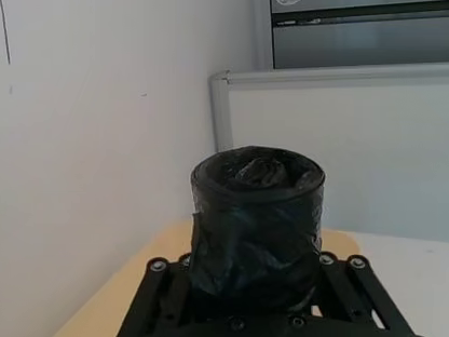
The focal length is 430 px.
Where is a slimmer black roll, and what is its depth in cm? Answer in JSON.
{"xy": [258, 196], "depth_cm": 12.9}
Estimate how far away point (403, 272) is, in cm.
59.1
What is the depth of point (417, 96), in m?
0.730
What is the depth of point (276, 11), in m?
1.056
